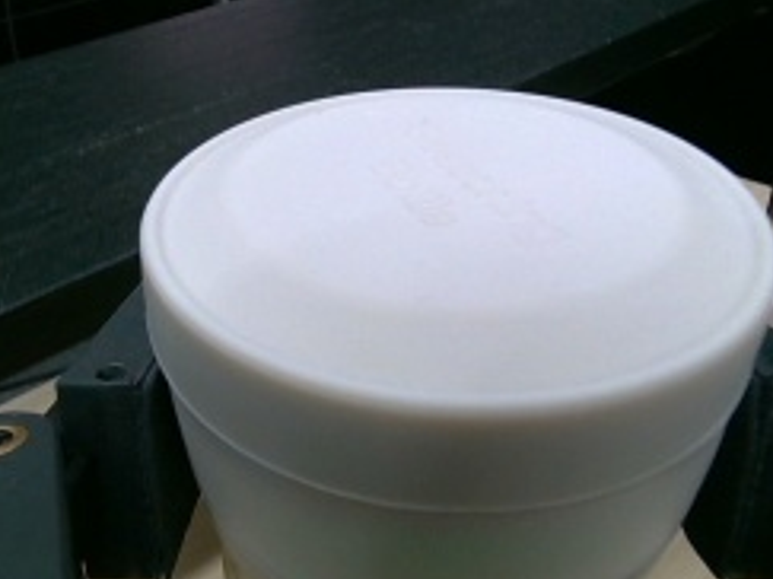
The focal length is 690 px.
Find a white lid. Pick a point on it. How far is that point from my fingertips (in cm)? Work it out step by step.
Where the fingertips would meet: pixel (418, 320), depth ≈ 11.4 cm
White lid: pixel (459, 268), depth ≈ 6.3 cm
Forward = object depth - fingertip depth = 6.3 - 11.4 = -5.1 cm
Right of the fingertips ≈ 0.0 cm
Down from the fingertips ≈ -0.8 cm
Distance = √(forward² + right² + down²) = √((-5.1)² + 0.0² + (-0.8)²) = 5.2 cm
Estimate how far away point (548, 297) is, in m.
0.060
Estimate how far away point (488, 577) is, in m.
0.062
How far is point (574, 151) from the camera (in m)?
0.079
